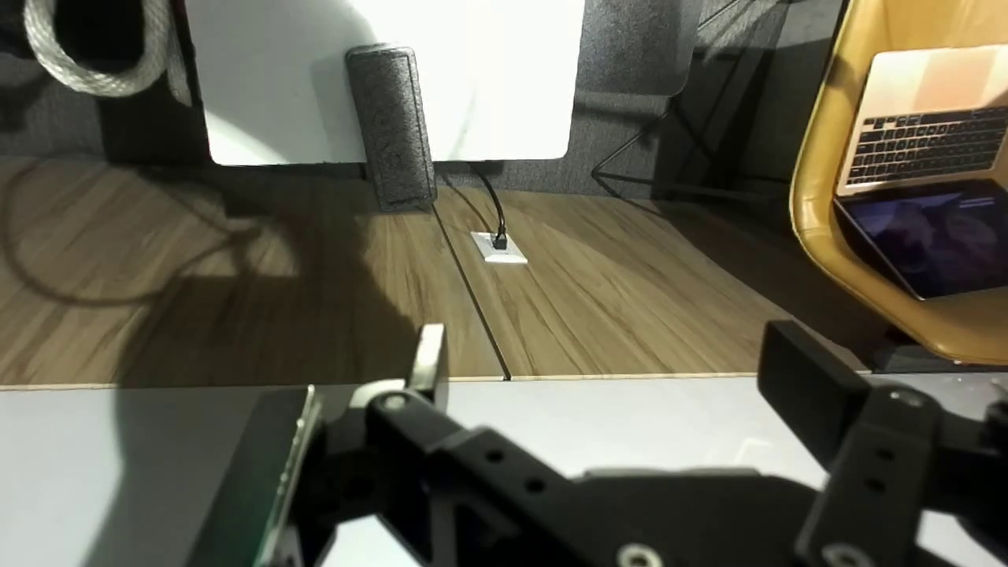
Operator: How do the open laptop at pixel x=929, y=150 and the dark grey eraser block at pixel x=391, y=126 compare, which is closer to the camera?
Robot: It looks like the dark grey eraser block is nearer.
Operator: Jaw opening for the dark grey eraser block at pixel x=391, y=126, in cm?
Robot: Close to 5.1 cm.
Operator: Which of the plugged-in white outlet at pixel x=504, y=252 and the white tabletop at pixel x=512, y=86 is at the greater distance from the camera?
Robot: The plugged-in white outlet, by depth.
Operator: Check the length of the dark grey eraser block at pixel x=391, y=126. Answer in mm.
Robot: 129 mm end to end.
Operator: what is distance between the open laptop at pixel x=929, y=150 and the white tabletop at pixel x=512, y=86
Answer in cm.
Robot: ~63.3 cm
